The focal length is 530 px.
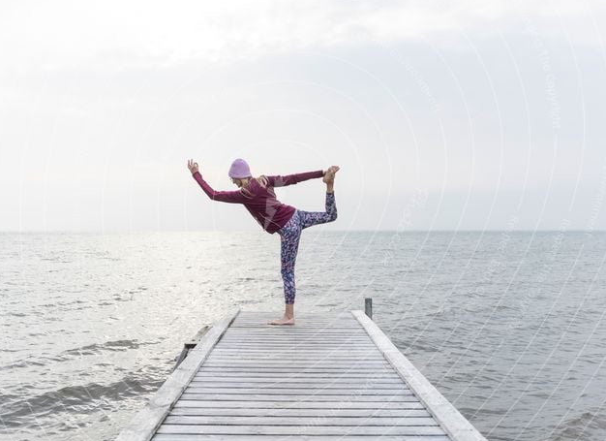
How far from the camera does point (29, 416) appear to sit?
1065 centimetres

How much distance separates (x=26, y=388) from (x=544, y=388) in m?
13.3

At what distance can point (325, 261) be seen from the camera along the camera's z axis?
7150 cm

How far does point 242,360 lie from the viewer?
7.63 m

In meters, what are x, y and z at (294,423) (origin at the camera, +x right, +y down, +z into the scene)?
(-0.08, 1.94, 5.04)

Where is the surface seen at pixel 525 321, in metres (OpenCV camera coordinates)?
(10.10, 4.60, 24.63)

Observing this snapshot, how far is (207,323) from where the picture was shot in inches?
853

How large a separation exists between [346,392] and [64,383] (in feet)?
31.4

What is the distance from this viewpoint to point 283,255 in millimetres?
9579

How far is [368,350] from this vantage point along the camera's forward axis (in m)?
8.57

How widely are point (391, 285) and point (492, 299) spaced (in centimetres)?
769

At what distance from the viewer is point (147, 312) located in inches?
947

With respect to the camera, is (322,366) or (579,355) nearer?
(322,366)

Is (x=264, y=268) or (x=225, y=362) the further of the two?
(x=264, y=268)

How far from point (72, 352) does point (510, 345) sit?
49.4ft

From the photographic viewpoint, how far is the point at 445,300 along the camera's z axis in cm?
3056

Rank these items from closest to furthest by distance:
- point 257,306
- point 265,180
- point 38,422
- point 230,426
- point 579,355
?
point 230,426
point 265,180
point 38,422
point 579,355
point 257,306

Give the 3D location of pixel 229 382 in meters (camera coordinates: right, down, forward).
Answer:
(-0.90, 2.00, 6.46)

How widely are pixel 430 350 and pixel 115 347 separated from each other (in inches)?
410

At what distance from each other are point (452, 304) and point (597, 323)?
6.92 m

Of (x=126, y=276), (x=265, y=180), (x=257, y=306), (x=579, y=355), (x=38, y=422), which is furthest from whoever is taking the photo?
(x=126, y=276)

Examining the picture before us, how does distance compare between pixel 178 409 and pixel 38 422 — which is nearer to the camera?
pixel 178 409

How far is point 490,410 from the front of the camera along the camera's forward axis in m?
12.4
